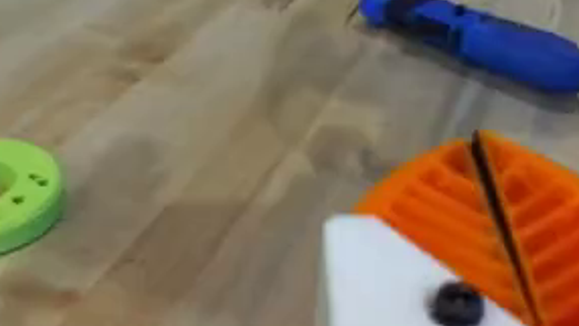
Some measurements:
Is the point at x=351, y=163 out past 100 centimetres from the camera?
Answer: no
Which sits further from the lens, the point at x=276, y=43 or the point at x=276, y=197? Tell me briefly.
Answer: It's the point at x=276, y=43.
i need the depth for the point at x=420, y=124
Tell me briefly.
Answer: Estimated at 53.7 centimetres.
